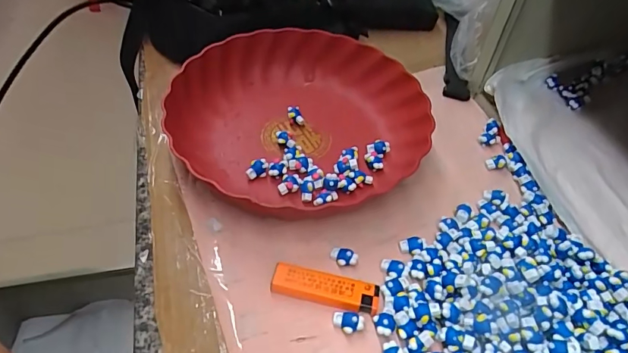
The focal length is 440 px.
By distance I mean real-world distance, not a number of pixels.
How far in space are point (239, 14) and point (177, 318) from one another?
14.90 inches

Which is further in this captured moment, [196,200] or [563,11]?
[563,11]

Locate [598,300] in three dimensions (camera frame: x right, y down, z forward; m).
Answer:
(0.209, 0.091, 0.329)

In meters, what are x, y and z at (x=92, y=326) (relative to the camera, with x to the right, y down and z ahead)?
(-0.546, 0.371, 1.054)

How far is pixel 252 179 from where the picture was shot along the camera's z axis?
0.407m

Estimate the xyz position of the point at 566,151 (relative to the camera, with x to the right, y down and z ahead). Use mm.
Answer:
(246, -24, 438)

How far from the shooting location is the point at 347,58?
51.5 centimetres

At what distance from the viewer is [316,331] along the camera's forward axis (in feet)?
1.034

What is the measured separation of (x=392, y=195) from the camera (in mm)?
407

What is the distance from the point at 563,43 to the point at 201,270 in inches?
17.79

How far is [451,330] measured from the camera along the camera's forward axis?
0.309m

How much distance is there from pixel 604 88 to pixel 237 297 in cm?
47.8

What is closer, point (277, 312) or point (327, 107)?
point (277, 312)

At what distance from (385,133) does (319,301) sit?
207 millimetres

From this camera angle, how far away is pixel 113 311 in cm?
106.3

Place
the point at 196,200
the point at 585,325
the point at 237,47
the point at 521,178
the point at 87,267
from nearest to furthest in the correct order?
the point at 585,325 → the point at 196,200 → the point at 521,178 → the point at 237,47 → the point at 87,267

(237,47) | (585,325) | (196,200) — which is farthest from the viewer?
(237,47)

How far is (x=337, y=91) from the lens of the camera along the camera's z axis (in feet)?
1.672

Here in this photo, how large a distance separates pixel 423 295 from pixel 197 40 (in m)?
0.466

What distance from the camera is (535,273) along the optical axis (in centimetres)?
33.6

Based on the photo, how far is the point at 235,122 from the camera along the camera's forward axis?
45.8 centimetres

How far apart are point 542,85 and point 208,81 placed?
377 mm
